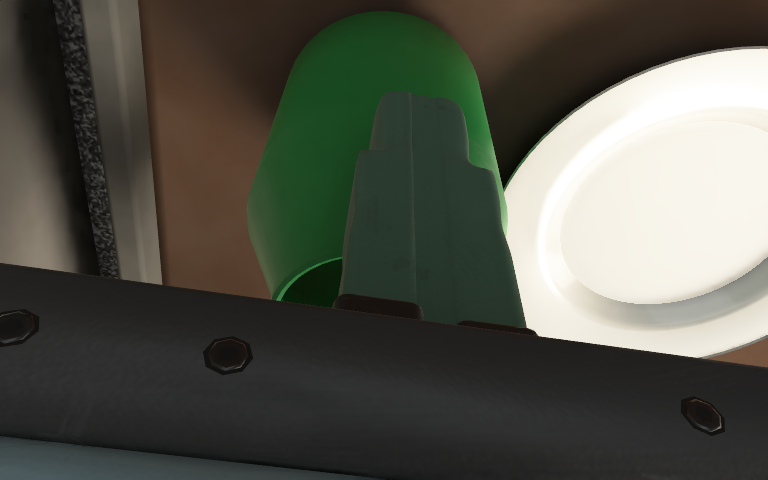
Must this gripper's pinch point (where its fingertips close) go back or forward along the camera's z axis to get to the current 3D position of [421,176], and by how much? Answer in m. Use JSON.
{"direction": "back", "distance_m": 0.034}

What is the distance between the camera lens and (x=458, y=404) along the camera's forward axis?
0.198 feet

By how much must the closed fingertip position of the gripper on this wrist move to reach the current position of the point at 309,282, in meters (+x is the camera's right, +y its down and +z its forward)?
(-0.037, 0.044, 0.087)

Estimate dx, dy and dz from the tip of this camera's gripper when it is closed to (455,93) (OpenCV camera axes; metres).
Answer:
(0.017, -0.024, 0.061)

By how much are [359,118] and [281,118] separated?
0.138 feet

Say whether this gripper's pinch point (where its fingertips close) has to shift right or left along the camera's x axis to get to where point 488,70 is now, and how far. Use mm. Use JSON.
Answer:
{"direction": "right", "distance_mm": 39}

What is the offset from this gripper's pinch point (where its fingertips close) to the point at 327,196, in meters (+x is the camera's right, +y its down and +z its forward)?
(-0.024, 0.015, 0.020)

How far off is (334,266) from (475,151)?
0.293 ft

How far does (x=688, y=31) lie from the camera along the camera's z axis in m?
0.258

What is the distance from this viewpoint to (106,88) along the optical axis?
85.6cm

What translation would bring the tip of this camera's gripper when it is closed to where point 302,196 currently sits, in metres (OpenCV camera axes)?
(-0.031, 0.015, 0.025)

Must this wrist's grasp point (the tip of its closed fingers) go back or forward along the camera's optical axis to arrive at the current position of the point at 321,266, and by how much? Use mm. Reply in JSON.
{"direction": "forward", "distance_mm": 98}

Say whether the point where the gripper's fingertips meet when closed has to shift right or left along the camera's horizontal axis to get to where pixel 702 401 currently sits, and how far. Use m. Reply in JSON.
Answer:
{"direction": "right", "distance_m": 0.027}

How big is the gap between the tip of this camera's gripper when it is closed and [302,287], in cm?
10.2

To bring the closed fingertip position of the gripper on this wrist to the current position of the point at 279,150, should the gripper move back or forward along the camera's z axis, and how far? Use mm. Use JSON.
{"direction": "forward", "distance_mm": 38}

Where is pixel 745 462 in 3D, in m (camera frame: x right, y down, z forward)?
(0.036, 0.022, 0.061)

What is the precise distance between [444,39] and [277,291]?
13.7 cm

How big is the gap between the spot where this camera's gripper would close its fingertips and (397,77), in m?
0.058

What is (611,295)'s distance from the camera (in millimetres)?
351

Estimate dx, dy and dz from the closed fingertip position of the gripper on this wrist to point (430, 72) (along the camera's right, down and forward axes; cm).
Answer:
(0.9, -3.2, 6.3)
